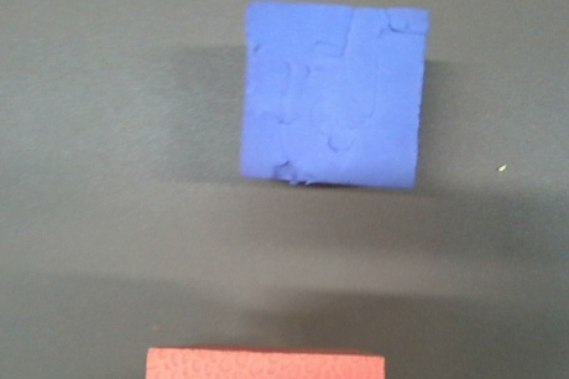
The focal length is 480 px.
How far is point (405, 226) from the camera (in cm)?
22.8
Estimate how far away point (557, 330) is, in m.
0.23
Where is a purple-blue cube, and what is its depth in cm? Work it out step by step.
Location: (335, 72)
Opposite edges: (329, 182), (338, 5)
Span in pixels = √((338 − 329)² + (182 − 5)²) = 177 px
True span ≈ 5.8 cm
Distance from the camera = focal length × true span / span in pixels = 480 × 5.8 / 177 = 15.7 cm
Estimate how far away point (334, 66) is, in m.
0.16
